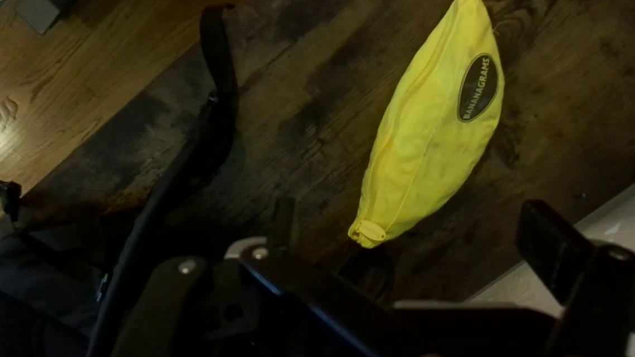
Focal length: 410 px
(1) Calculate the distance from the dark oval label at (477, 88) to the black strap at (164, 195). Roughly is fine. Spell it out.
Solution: two hundred forty-six millimetres
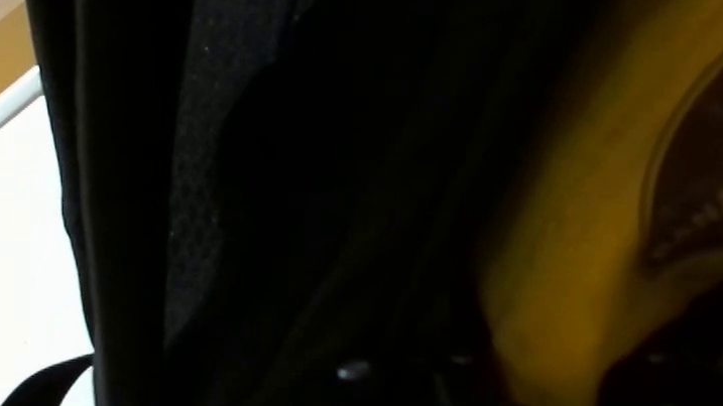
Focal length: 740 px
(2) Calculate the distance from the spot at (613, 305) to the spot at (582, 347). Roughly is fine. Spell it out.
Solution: ten millimetres
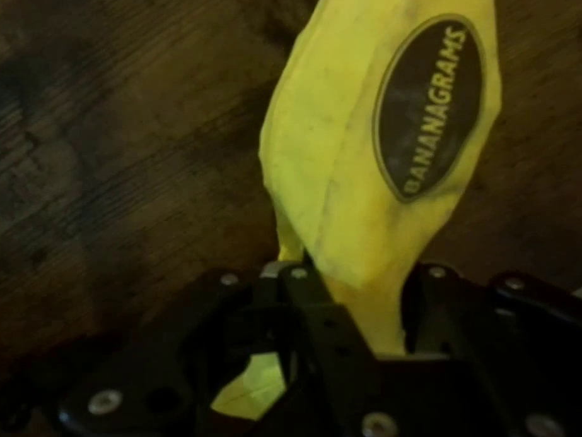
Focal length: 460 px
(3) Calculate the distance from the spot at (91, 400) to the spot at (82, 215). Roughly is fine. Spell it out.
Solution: one hundred sixty-four millimetres
